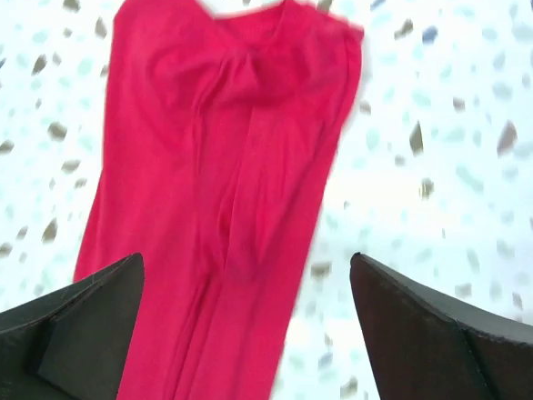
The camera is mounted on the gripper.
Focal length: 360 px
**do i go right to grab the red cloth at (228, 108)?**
No.

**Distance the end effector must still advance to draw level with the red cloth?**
19.0 cm or so.

